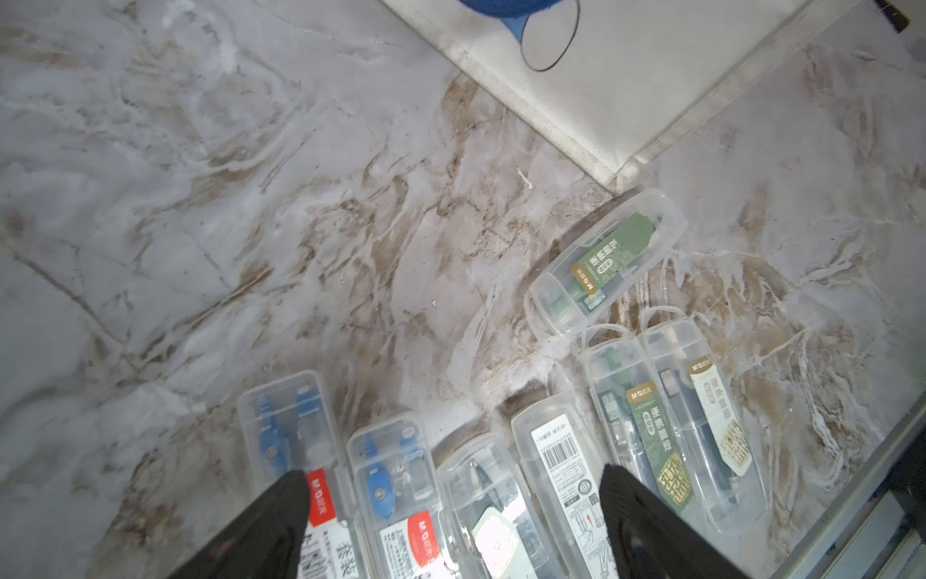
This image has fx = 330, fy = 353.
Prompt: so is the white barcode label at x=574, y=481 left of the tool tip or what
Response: No

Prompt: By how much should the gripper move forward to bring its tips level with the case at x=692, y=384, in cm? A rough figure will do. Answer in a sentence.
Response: For the fingertips to be even with the case at x=692, y=384, the arm must advance 11 cm.

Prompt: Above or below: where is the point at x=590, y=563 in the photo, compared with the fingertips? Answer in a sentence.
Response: In the photo, the point at x=590, y=563 is below the fingertips.

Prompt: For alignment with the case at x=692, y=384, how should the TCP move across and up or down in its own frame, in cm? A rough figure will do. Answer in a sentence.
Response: In the tool frame, pointing the fingers straight at the case at x=692, y=384 calls for a shift of 15 cm to the right and 5 cm down.

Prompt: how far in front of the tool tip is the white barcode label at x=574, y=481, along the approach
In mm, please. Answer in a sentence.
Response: The remaining forward travel before the fingers are even with the white barcode label at x=574, y=481 is 64 mm.

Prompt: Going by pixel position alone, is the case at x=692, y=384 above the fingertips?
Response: Yes.

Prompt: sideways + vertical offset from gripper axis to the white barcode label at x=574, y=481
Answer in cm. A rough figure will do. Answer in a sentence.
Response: To line the gripper up with the white barcode label at x=574, y=481 in its own frame, it should move 7 cm to the right and 9 cm down.

